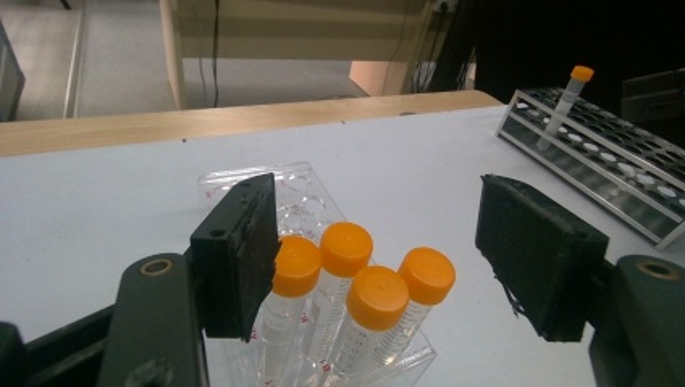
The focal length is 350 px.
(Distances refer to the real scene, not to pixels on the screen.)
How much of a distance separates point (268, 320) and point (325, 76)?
244.3cm

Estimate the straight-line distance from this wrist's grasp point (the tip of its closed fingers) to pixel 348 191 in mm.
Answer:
249

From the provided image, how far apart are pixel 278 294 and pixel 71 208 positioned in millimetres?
246

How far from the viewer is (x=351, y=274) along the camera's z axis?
0.444 ft

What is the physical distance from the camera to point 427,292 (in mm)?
130

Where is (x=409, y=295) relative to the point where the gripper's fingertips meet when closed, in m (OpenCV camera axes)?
(0.014, 0.034, 0.012)

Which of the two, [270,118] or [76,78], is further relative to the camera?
[76,78]

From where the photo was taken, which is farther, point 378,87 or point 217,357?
point 378,87

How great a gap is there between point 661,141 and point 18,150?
2.329ft

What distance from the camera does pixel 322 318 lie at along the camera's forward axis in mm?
163

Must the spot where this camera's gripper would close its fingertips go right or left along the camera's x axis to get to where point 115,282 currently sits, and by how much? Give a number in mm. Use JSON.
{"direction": "left", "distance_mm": 164}

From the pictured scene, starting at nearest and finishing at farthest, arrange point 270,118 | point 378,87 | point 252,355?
point 252,355, point 270,118, point 378,87

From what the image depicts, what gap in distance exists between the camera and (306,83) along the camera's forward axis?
89.91 inches

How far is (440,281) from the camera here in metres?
0.131

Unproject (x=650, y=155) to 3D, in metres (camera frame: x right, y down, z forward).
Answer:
(0.337, -0.042, 0.380)

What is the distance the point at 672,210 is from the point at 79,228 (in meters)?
0.549

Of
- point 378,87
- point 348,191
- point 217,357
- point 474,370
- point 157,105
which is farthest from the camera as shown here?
point 378,87

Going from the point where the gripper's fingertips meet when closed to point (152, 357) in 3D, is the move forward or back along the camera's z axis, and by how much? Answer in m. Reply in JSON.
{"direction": "back", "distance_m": 0.065}

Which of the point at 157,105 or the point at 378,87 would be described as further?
the point at 378,87

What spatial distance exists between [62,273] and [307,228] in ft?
0.567

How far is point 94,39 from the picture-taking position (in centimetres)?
221.7

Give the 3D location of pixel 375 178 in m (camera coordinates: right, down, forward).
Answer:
(0.037, -0.017, 0.386)

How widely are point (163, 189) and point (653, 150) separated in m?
0.517

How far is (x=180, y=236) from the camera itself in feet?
0.908

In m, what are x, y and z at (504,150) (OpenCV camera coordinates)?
(0.230, -0.061, 0.493)

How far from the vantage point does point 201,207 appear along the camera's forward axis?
0.999ft

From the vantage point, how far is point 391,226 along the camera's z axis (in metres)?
0.331
